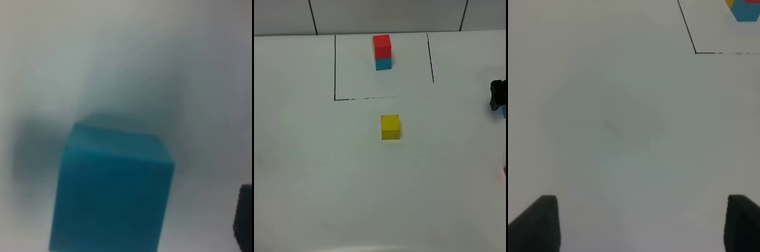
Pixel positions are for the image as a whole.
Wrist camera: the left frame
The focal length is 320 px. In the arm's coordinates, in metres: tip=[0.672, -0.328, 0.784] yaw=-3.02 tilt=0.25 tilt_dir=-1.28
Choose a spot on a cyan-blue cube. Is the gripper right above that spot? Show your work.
Cyan-blue cube: at (111, 189)
Going straight down, the gripper lands at: (101, 209)
Gap right in the picture ≈ 0.004 m
Gap up in the picture ≈ 0.010 m
Picture right, in the arm's axes = (cos(yaw), sin(yaw)) = (cos(-3.02), sin(-3.02)) = (-0.993, -0.121)
Picture up, in the arm's axes = (-sin(yaw), cos(yaw)) = (0.121, -0.993)
Move = gap right × picture right + gap up × picture up = 0.004 × (-0.993, -0.121) + 0.010 × (0.121, -0.993) = (-0.003, -0.010) m
New position = tip + move = (0.672, -0.328) + (-0.003, -0.010) = (0.669, -0.338) m
Distance to move = √((-0.003)² + (-0.010)²) = 0.010 m
Lined up (within 0.02 m)? 0.010 < 0.02, so yes
